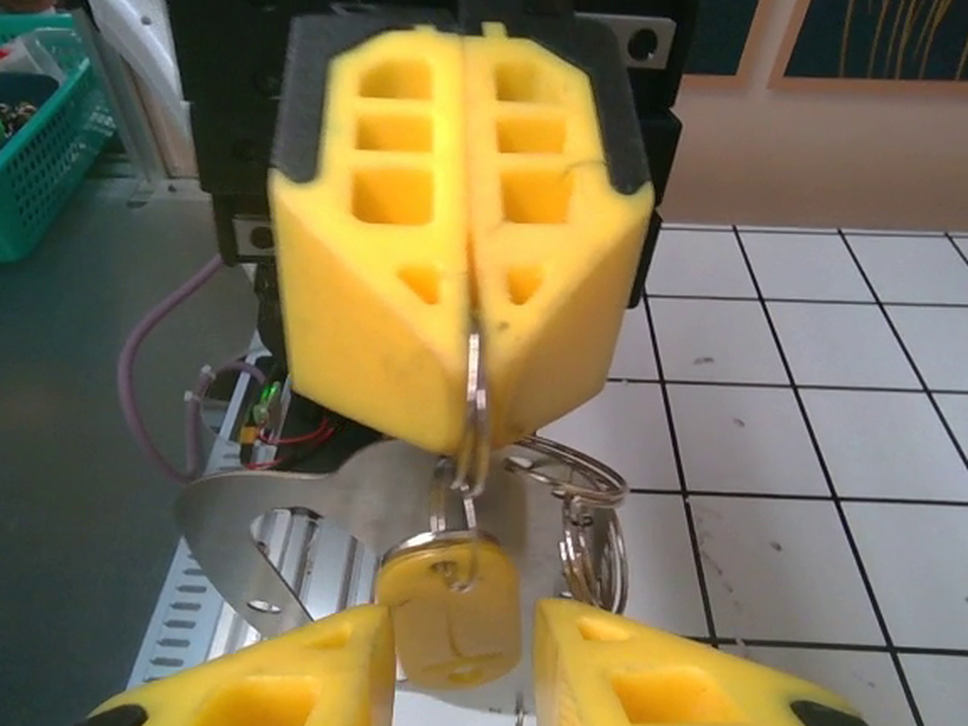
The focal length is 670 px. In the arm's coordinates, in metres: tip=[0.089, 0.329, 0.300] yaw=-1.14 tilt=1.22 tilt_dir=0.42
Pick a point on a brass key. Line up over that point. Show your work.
Brass key: pixel (452, 595)
Where the gripper would land: (459, 690)
Offset right in the image ~ -0.001 m
Offset up in the image ~ 0.009 m
Image right, in the arm's axes = (cos(yaw), sin(yaw)) = (cos(-1.14), sin(-1.14)) = (0.418, -0.909)
Image up, in the arm's axes = (-sin(yaw), cos(yaw)) = (0.909, 0.418)
Move = offset right * image right + offset up * image up = -0.001 * (0.418, -0.909) + 0.009 * (0.909, 0.418) = (0.008, 0.005) m
Goal = tip + move = (0.089, 0.329) + (0.008, 0.005) = (0.097, 0.334) m
Length of the move = sqrt(0.008**2 + 0.005**2) = 0.009 m
Already lined up (within 0.02 m)? 0.009 < 0.02, so yes
